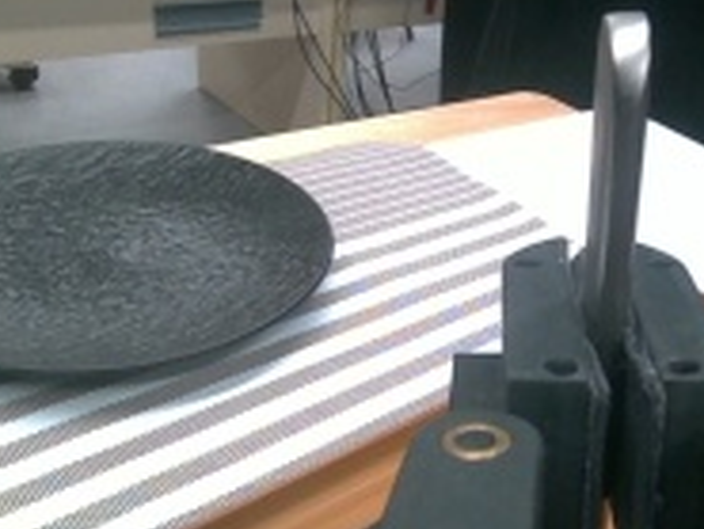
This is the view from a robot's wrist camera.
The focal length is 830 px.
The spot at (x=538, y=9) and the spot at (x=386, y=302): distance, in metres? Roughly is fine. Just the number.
1.28

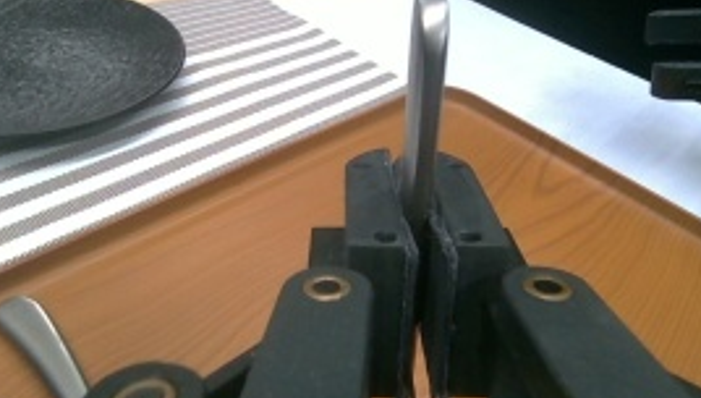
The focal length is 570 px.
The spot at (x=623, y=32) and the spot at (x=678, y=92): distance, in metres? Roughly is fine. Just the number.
0.93

